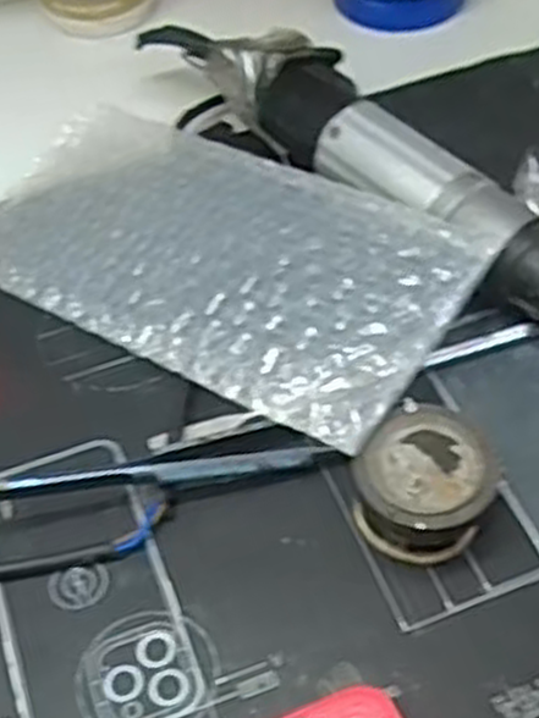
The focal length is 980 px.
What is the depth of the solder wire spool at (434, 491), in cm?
27.2
